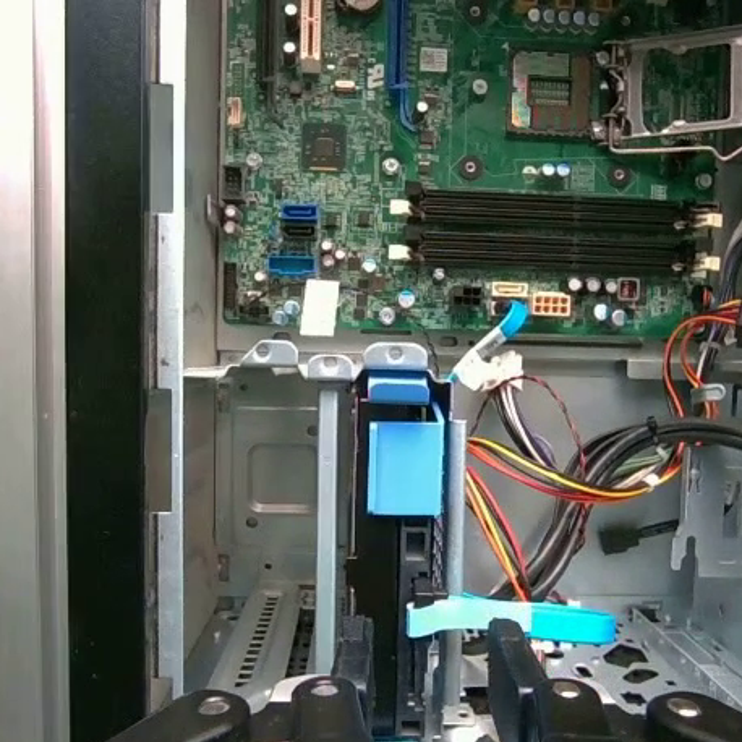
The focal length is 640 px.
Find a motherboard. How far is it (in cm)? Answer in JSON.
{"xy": [422, 157], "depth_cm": 31.0}
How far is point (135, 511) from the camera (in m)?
0.158
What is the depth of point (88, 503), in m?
0.157
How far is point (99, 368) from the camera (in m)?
0.155
